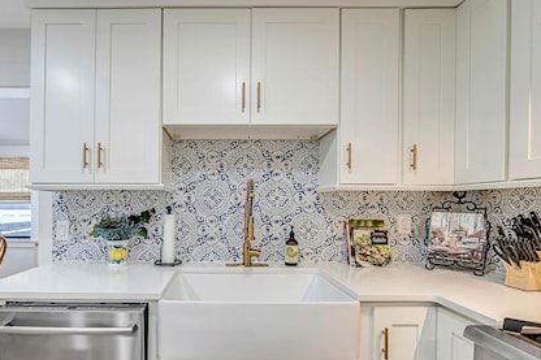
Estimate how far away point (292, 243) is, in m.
2.209
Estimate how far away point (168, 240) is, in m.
2.221
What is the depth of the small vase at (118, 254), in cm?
214.5
